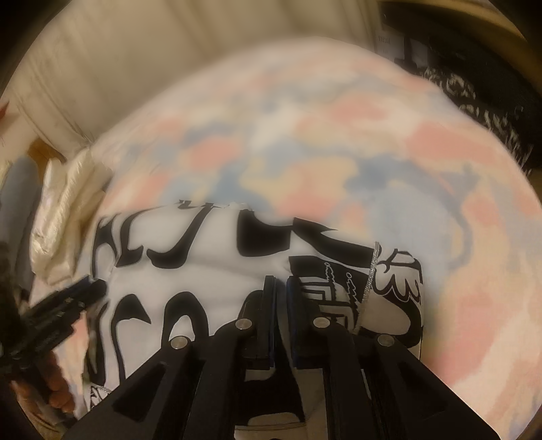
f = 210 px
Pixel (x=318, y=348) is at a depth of 6.0 centimeters.
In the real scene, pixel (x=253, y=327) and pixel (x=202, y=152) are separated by 28.3 centimeters, point to point.
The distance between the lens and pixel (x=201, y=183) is 24.6 centimeters.
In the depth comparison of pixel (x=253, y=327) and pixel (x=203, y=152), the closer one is pixel (x=253, y=327).
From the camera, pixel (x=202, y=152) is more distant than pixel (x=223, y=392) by 24.5 centimeters.
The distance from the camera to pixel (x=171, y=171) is 28.6 centimeters.
